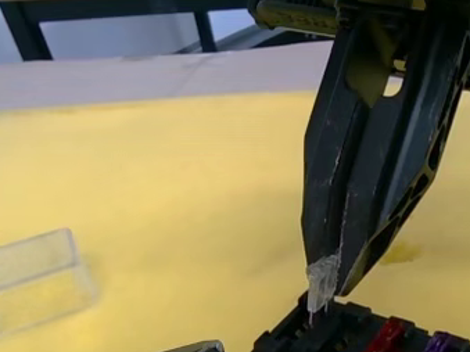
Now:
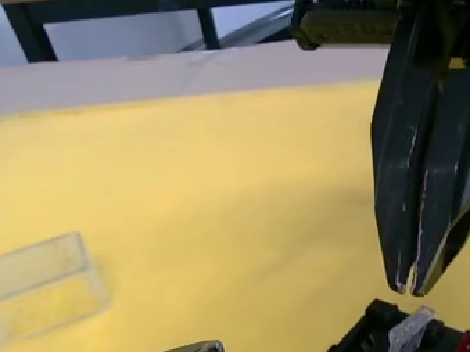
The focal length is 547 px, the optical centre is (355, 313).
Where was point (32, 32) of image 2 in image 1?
[28, 30]
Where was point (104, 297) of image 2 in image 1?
[89, 291]
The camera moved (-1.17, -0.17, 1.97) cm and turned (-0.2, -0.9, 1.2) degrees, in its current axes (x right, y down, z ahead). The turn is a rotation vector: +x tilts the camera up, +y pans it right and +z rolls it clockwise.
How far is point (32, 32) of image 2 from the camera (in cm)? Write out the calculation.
Match in image 1: (28, 30)
Lens distortion: small
Corrected for the turn = (28, 30) rotated by (0.2, 0.9, -1.2) degrees = (33, 37)
Disparity in y = 37 - 32 = 5 px, too small to triangulate
Depth ≈ 102.5 cm
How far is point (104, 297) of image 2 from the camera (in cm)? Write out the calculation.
Match in image 1: (89, 291)
Lens distortion: small
Corrected for the turn = (89, 291) rotated by (0.2, 0.9, -1.2) degrees = (99, 295)
Disparity in x = 99 - 104 = -5 px, too small to triangulate
Depth ≈ 22.5 cm
